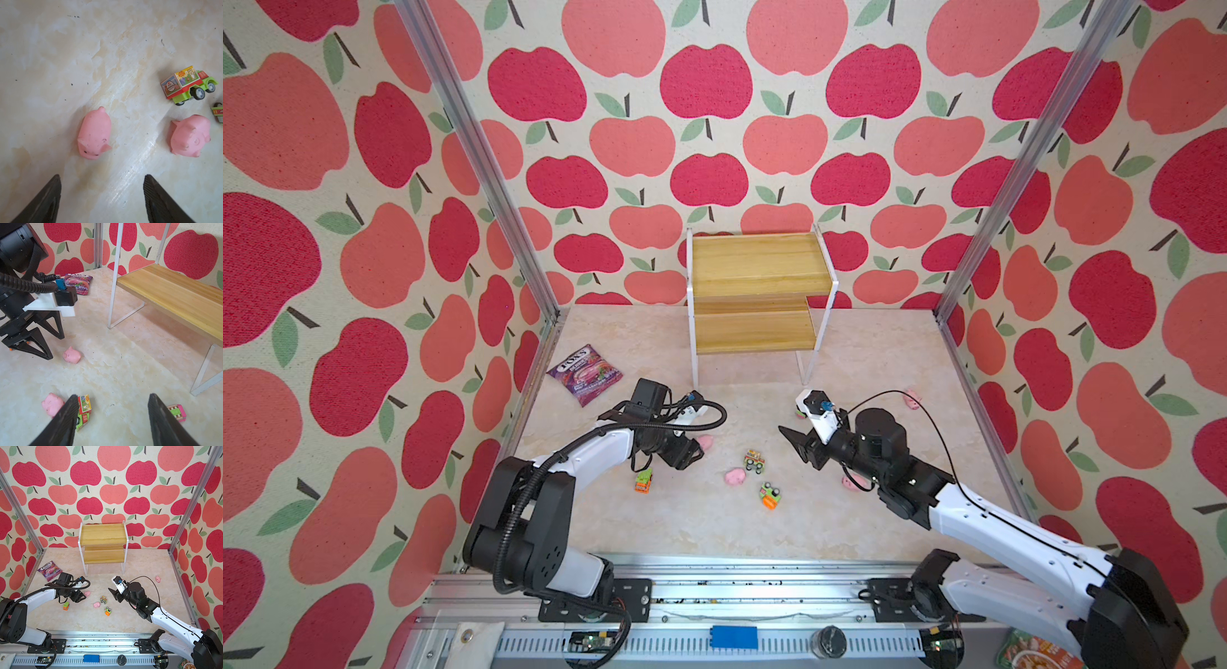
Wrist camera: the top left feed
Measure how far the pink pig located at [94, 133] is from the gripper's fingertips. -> The fingertips are 3.8 centimetres from the pink pig located at [94, 133].
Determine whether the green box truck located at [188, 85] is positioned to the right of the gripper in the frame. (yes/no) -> yes
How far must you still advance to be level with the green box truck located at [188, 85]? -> About 7.3 centimetres.
